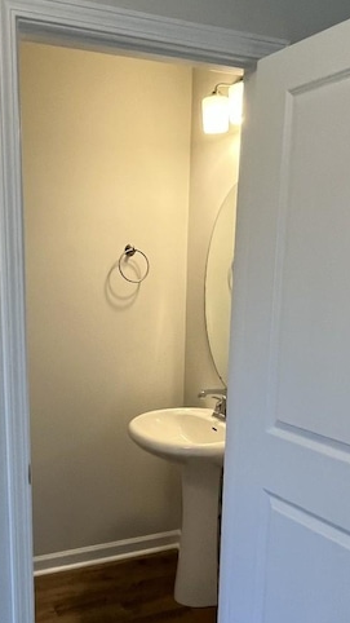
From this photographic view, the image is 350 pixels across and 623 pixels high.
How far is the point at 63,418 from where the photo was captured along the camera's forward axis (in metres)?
2.68

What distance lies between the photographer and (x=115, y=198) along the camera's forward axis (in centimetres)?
273

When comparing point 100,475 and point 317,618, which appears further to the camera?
point 100,475

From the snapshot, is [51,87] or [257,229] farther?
[51,87]

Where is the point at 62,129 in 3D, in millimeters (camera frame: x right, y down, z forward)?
(-480, -736, 2615)

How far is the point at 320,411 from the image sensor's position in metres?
1.49

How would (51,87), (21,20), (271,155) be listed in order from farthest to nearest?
(51,87) > (271,155) > (21,20)

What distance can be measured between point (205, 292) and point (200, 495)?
2.95 ft

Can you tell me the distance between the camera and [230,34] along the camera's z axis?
1.67m

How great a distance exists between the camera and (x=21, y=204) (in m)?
1.46

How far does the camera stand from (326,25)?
1.84m

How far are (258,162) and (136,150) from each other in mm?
1147

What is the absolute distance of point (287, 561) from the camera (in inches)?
62.9

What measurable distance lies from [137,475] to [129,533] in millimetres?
304

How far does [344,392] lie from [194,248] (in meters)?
1.53

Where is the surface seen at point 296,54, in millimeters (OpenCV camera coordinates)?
(287, -606, 1598)

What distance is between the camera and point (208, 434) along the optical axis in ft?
8.19

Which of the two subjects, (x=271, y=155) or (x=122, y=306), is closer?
(x=271, y=155)

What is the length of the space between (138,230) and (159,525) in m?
1.46

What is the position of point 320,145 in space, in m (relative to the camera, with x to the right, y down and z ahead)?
(0.34, -0.38, 1.53)

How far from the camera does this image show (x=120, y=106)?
2727 mm

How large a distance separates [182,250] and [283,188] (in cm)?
129

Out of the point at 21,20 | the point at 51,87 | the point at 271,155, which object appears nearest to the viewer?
the point at 21,20
